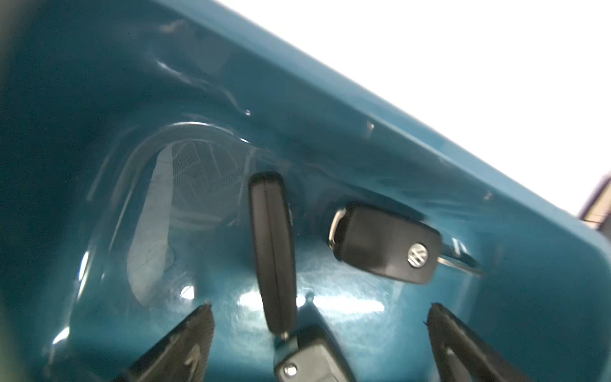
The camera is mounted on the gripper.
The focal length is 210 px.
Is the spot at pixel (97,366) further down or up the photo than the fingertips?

Down

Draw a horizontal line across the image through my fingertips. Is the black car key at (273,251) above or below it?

Above

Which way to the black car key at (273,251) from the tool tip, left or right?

Left

